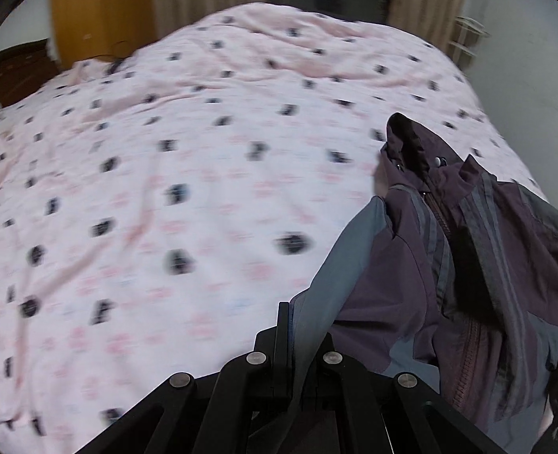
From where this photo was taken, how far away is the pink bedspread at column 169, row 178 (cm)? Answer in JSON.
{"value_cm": 32.5}
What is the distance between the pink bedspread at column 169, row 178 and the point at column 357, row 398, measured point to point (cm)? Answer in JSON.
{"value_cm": 34.8}
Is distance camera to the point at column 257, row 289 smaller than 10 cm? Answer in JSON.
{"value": false}
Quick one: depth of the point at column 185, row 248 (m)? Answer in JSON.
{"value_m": 0.252}
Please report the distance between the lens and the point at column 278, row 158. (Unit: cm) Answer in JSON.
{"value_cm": 34.2}
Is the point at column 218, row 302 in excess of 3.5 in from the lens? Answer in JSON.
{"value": true}
